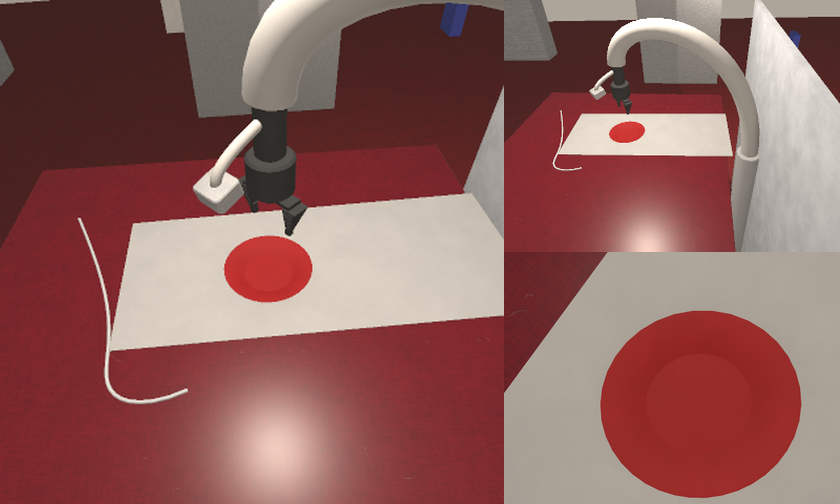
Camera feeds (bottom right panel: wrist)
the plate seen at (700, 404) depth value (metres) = 0.239
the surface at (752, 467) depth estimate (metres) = 0.241
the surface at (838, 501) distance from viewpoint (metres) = 0.266
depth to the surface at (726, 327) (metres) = 0.211
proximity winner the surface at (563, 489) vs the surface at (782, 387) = surface at (782, 387)
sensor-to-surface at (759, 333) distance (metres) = 0.209
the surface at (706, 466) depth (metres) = 0.248
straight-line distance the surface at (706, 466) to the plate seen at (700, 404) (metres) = 0.053
